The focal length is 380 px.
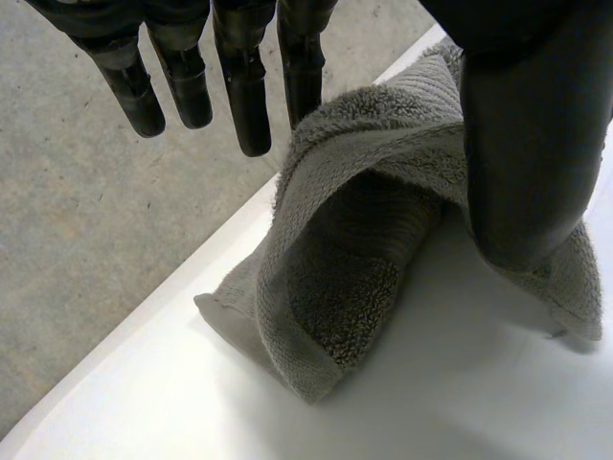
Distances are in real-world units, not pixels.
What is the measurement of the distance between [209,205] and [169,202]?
2.51 inches

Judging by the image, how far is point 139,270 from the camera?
1.856ft

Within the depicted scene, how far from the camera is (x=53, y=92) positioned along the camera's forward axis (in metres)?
0.513

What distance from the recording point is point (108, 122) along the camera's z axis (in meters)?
0.548

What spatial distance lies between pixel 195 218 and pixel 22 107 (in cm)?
27.0

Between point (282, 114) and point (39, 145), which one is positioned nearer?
point (39, 145)

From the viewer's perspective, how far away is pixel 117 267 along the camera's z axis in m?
0.551

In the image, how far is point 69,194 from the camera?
1.713 feet

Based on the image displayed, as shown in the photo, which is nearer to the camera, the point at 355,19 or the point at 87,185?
the point at 87,185

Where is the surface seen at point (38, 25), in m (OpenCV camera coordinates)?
(-0.365, -0.282, 0.507)

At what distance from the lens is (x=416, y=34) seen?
2.821 ft

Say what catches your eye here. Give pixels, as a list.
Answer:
- towel (354, 249)

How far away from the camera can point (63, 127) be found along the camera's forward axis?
20.44 inches

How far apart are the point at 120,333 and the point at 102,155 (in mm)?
256

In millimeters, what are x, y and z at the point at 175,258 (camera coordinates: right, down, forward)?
(-207, 40, 591)

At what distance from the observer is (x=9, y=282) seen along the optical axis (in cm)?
48.8

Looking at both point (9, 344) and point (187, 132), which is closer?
point (9, 344)

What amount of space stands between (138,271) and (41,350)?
6.20 inches
